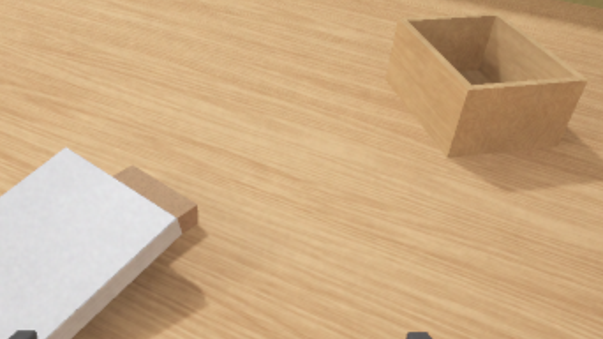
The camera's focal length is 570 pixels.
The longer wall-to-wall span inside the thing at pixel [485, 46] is 0.090 m.
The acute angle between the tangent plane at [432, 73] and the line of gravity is 0°.
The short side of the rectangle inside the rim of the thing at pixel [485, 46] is 0.067 m.
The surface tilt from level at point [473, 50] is 90°.
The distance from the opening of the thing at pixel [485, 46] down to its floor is 0.042 m.
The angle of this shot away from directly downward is 54°.
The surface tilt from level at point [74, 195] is 13°.
